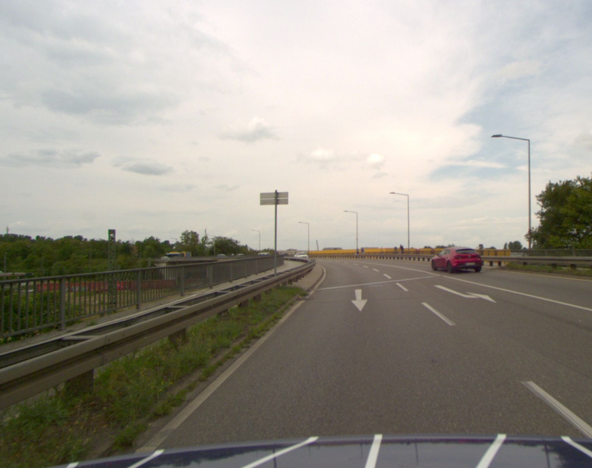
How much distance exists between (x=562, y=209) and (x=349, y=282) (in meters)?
15.6

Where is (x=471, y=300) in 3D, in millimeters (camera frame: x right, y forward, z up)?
(4265, 8111, -1624)

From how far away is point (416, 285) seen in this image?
38.9ft

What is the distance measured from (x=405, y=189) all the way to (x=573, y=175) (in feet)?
82.8

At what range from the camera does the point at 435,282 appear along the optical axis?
40.5 feet

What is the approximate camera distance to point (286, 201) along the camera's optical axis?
12696mm

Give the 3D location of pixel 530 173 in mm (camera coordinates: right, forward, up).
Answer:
(15522, 21607, 4105)

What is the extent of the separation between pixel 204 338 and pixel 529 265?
15.4 metres

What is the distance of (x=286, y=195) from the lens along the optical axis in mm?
12653

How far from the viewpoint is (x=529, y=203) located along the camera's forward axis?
21513 millimetres

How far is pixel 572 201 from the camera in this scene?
22.0 m

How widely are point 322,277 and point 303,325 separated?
1351 cm

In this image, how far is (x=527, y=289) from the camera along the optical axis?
9.24m

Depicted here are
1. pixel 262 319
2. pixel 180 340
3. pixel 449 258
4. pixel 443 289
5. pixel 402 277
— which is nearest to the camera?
pixel 180 340

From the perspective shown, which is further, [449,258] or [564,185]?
[564,185]

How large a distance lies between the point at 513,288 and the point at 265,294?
7.14 m

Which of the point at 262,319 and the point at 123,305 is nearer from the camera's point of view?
the point at 262,319

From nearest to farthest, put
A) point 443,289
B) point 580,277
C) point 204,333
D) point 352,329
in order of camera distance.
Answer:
point 204,333 < point 352,329 < point 443,289 < point 580,277

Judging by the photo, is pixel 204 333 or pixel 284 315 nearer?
pixel 204 333

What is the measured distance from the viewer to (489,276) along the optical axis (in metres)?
13.2

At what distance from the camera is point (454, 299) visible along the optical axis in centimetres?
852

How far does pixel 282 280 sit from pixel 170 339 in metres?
7.29

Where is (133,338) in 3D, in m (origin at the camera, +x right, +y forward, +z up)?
(-1.75, 4.60, -1.20)
